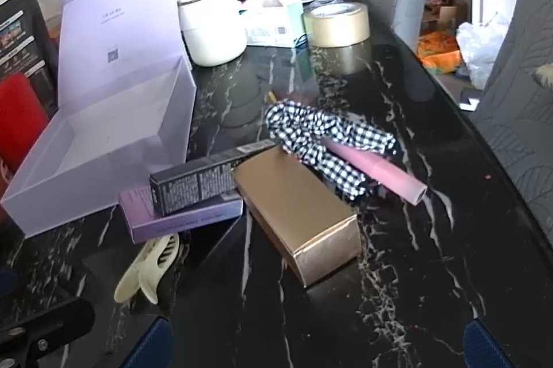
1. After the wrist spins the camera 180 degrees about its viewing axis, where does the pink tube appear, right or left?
left
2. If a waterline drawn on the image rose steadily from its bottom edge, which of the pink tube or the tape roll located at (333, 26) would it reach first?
the pink tube
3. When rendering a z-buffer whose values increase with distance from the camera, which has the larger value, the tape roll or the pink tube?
the tape roll
